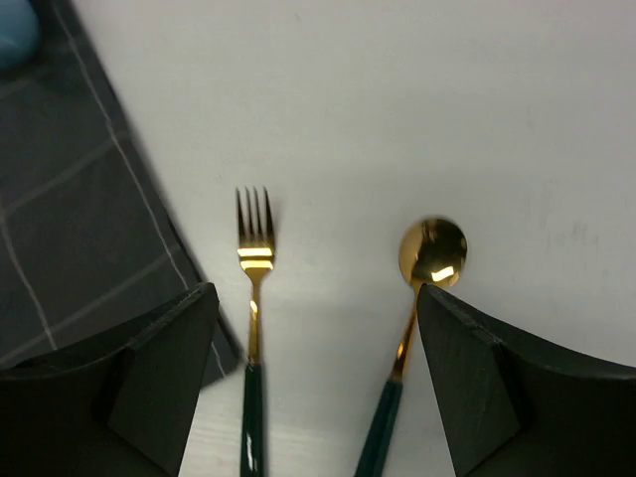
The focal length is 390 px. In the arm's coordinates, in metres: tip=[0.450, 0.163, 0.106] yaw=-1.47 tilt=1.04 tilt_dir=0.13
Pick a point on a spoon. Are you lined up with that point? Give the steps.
Spoon: at (433, 247)
Where the gripper would land, going straight down: (326, 298)
Offset right in the picture ≈ 0.064 m
Offset up in the picture ≈ 0.029 m
Picture right, in the arm's axes = (cos(yaw), sin(yaw)) = (cos(-1.47), sin(-1.47)) = (0.101, -0.995)
Picture up, in the arm's axes = (-sin(yaw), cos(yaw)) = (0.995, 0.101)
Move = offset right × picture right + offset up × picture up = 0.064 × (0.101, -0.995) + 0.029 × (0.995, 0.101) = (0.035, -0.061) m
New position = tip + move = (0.450, 0.163) + (0.035, -0.061) = (0.485, 0.102) m
Distance to move = √(0.035² + (-0.061)²) = 0.070 m
Lined up (within 0.02 m)? 0.070 ≥ 0.02, so no
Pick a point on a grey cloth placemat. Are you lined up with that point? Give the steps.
Grey cloth placemat: at (93, 253)
Where the gripper would land, going straight down: (326, 298)
Offset right in the picture ≈ -0.155 m
Offset up in the picture ≈ 0.031 m
Picture right, in the arm's axes = (cos(yaw), sin(yaw)) = (cos(-1.47), sin(-1.47)) = (0.101, -0.995)
Picture up, in the arm's axes = (-sin(yaw), cos(yaw)) = (0.995, 0.101)
Move = offset right × picture right + offset up × picture up = -0.155 × (0.101, -0.995) + 0.031 × (0.995, 0.101) = (0.015, 0.157) m
New position = tip + move = (0.450, 0.163) + (0.015, 0.157) = (0.465, 0.320) m
Distance to move = √(0.015² + 0.157²) = 0.158 m
Lined up (within 0.02 m)? 0.158 ≥ 0.02, so no
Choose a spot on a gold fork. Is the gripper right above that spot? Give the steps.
Gold fork: at (256, 243)
Where the gripper would land, going straight down: (326, 298)
Offset right in the picture ≈ -0.044 m
Offset up in the picture ≈ 0.035 m
Picture right, in the arm's axes = (cos(yaw), sin(yaw)) = (cos(-1.47), sin(-1.47)) = (0.101, -0.995)
Picture up, in the arm's axes = (-sin(yaw), cos(yaw)) = (0.995, 0.101)
Move = offset right × picture right + offset up × picture up = -0.044 × (0.101, -0.995) + 0.035 × (0.995, 0.101) = (0.030, 0.047) m
New position = tip + move = (0.450, 0.163) + (0.030, 0.047) = (0.480, 0.210) m
Distance to move = √(0.030² + 0.047²) = 0.056 m
Lined up (within 0.02 m)? 0.056 ≥ 0.02, so no
